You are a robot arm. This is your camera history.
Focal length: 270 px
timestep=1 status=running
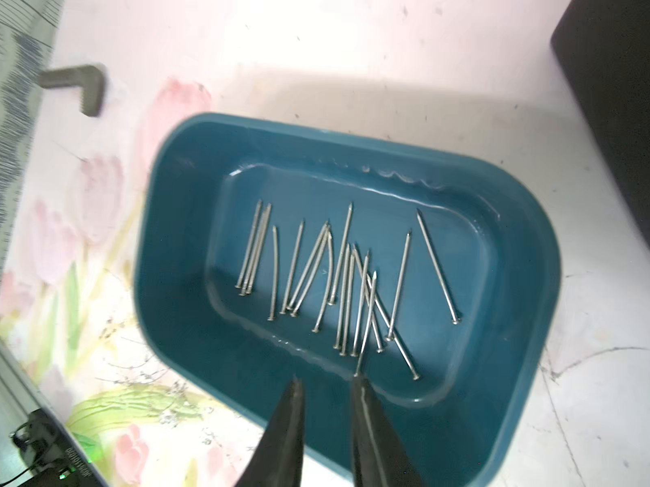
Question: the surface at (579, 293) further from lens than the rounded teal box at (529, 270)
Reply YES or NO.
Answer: YES

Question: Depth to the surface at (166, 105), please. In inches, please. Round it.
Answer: 11 inches or so.

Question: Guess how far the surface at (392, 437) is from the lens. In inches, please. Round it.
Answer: About 3 inches from the camera.

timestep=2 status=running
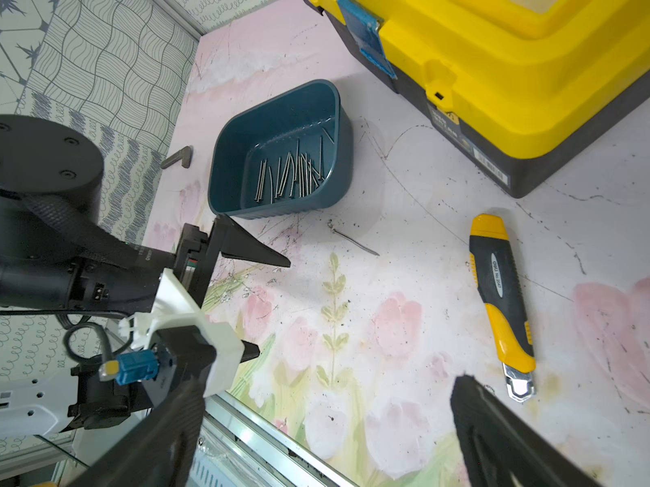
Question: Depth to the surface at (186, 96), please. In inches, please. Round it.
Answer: 27 inches, roughly.

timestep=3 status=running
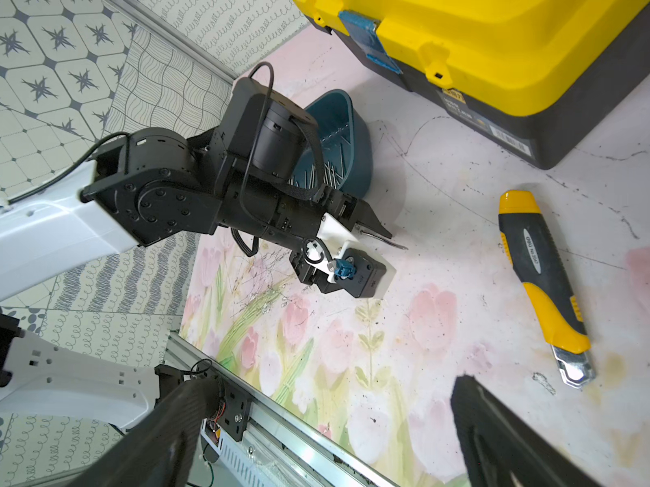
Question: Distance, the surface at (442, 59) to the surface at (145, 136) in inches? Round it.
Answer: Straight line: 9 inches.

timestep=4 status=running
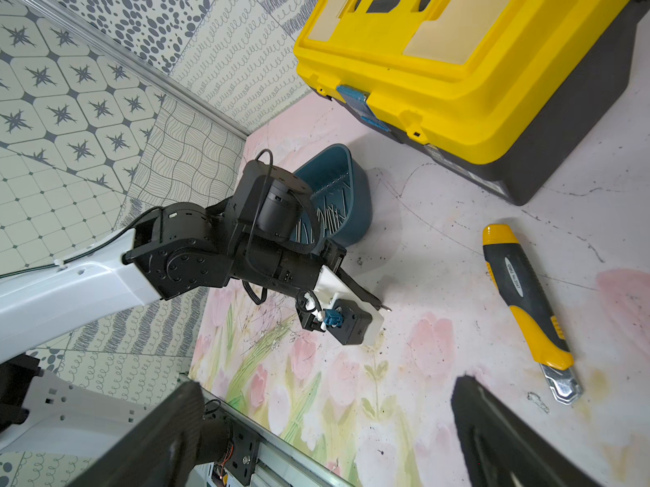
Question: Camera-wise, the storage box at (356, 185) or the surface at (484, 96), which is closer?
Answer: The surface at (484, 96) is closer.

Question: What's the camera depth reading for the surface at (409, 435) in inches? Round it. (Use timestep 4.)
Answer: Roughly 12 inches.

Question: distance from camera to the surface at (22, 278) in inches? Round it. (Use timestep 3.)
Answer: 9 inches or so.

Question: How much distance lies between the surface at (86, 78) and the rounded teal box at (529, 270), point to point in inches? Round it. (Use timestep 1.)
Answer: 17 inches

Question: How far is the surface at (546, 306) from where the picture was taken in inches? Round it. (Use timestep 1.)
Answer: 4 inches, roughly.

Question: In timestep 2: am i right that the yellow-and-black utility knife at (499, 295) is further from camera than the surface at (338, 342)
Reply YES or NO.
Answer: NO

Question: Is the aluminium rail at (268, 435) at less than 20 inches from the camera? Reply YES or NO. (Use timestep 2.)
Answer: YES

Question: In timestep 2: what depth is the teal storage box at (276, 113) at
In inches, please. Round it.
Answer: 17 inches.

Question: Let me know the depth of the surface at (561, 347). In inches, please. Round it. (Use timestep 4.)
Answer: About 9 inches.

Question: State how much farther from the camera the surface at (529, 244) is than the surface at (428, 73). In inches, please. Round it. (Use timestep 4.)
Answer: Close to 3 inches.

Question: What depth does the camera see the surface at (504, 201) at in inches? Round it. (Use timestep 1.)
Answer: Approximately 5 inches.

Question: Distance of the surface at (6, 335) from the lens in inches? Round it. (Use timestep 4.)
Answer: I'd say 9 inches.

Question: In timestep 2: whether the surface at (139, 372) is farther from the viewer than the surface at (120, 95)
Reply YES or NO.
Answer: NO

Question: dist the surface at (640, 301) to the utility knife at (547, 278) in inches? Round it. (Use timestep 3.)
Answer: I'd say 2 inches.

